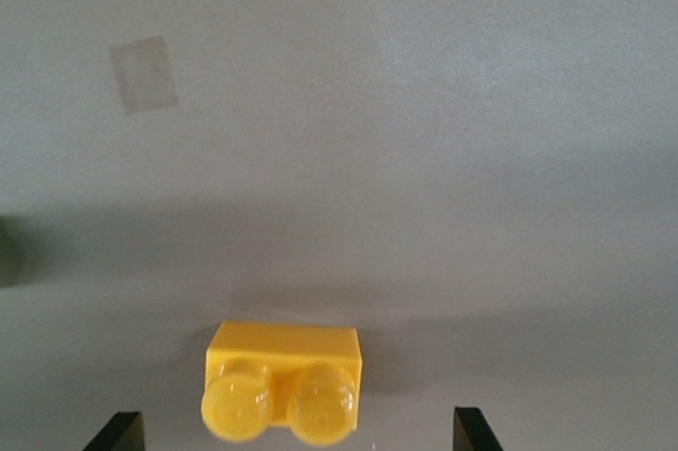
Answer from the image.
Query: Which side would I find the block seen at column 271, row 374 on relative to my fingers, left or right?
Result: Left.
